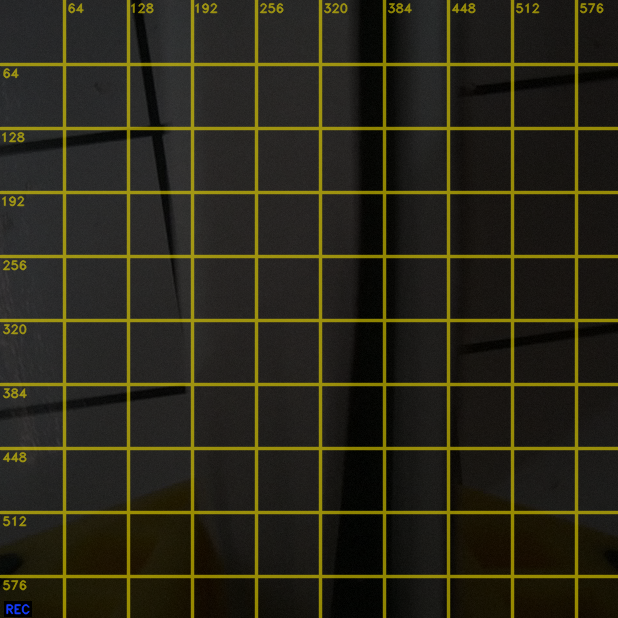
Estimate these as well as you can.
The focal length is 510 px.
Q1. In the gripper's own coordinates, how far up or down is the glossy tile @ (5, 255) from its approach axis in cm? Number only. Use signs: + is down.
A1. -0.5

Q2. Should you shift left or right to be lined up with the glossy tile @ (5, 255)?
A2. left

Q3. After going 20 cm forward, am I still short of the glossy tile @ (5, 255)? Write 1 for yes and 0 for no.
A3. 0

